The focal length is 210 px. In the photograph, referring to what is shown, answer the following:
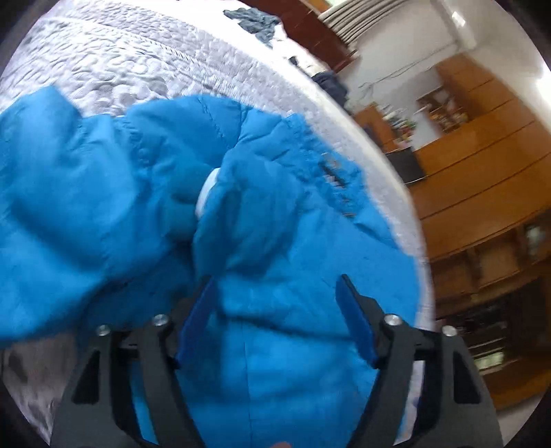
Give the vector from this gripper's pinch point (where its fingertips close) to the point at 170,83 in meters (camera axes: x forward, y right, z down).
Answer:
(0.051, -0.125, -0.203)

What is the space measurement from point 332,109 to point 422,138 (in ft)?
8.828

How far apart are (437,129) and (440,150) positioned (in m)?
0.933

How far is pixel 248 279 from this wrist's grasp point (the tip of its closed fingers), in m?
0.026

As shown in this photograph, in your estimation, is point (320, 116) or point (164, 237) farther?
point (320, 116)

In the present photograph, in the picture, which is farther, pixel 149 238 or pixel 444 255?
pixel 444 255

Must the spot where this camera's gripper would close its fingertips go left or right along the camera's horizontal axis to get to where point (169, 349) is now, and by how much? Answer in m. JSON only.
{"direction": "left", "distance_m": 0.039}

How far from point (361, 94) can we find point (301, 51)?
116.9 cm

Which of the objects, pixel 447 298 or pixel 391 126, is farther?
pixel 391 126

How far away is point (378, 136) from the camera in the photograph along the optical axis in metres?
2.163

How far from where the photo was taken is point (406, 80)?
200.0 centimetres

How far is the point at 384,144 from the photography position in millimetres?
2071

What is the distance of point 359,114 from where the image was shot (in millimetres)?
2545

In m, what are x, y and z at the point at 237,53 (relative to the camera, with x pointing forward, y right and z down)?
(0.312, -0.080, -0.348)

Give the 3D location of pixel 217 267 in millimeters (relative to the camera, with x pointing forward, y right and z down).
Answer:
(132, -39, 26)

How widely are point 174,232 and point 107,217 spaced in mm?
43

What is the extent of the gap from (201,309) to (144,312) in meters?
0.049

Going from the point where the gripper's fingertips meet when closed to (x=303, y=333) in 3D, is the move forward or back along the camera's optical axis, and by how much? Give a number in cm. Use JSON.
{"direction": "forward", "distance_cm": 3.0}

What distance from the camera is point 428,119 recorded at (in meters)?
2.150

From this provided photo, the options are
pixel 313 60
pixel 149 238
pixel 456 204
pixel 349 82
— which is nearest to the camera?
pixel 149 238

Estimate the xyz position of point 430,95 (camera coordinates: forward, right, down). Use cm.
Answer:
(204.7, 228.7, -197.1)

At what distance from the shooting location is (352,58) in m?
1.845

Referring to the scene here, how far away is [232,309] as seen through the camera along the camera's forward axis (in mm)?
131

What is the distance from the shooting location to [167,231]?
11.2cm

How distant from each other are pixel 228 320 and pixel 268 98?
33.5 centimetres

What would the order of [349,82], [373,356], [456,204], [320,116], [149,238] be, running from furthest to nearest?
[349,82] > [456,204] > [320,116] > [149,238] > [373,356]

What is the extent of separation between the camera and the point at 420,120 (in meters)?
2.270
